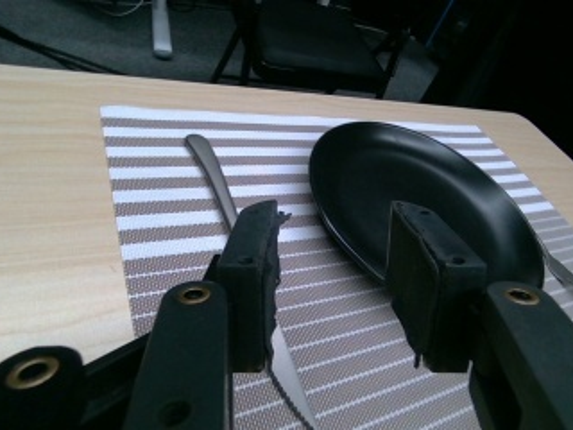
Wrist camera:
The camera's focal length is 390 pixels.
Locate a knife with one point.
x=210, y=169
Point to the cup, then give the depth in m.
I can't spot any cup.
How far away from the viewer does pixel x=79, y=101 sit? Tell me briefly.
The camera is separated from pixel x=79, y=101 by 0.313 m.
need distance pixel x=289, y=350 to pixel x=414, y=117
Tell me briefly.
A string stretched from pixel x=289, y=350 to pixel x=414, y=117 would measure 0.355 m.
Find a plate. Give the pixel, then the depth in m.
x=407, y=189, 0.350 m
